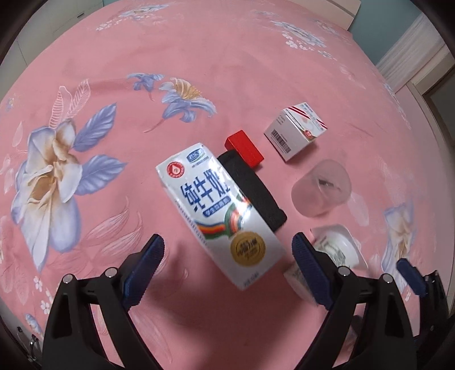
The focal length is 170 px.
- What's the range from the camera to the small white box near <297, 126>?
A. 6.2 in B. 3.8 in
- A
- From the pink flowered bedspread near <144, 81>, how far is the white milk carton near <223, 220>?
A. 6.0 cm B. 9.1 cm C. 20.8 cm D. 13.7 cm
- C
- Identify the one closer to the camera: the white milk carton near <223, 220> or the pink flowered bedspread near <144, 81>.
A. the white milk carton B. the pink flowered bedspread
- A
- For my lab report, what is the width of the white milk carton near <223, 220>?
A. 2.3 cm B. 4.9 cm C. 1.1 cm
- B
